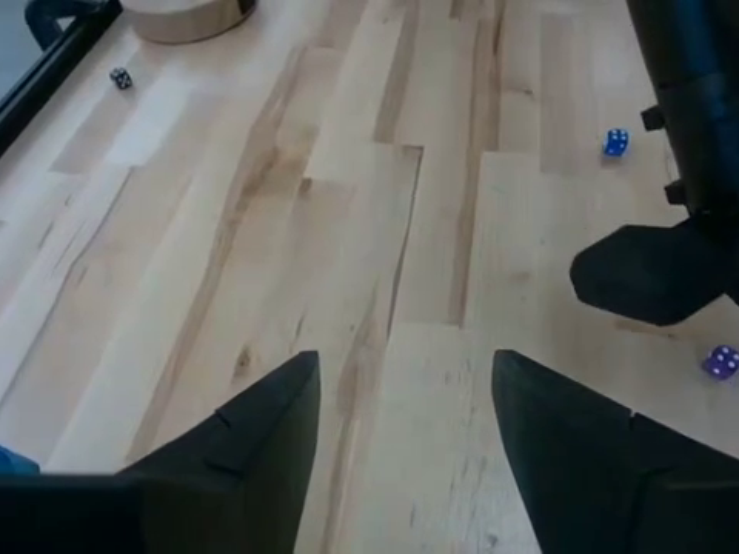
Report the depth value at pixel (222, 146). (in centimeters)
41.0
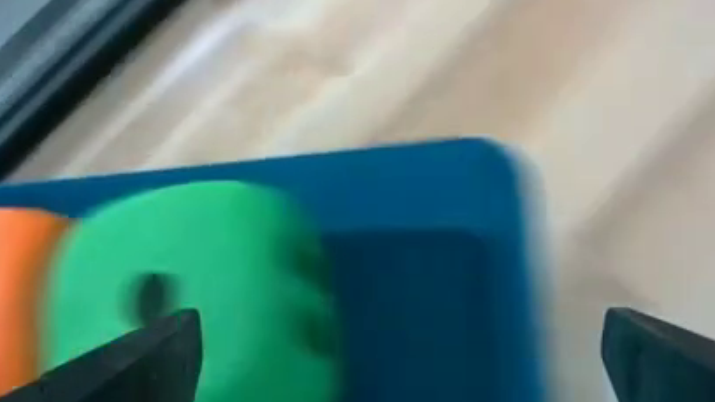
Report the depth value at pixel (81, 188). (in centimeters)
20.8
